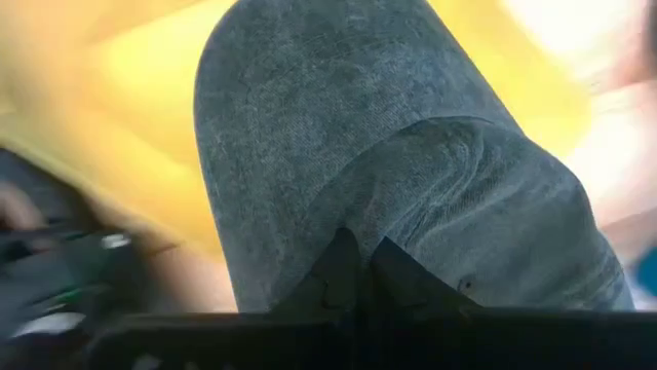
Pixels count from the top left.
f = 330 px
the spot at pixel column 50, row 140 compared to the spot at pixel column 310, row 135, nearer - The spot at pixel column 310, row 135
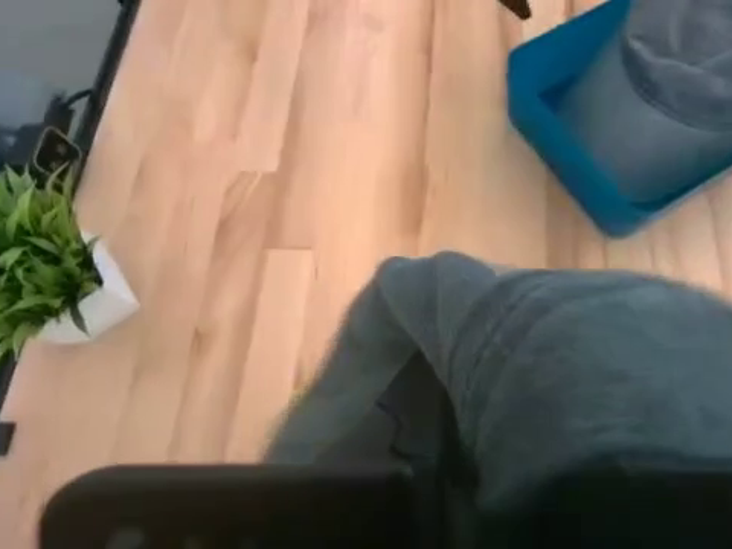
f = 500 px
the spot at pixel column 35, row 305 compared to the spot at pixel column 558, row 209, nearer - The spot at pixel column 35, row 305
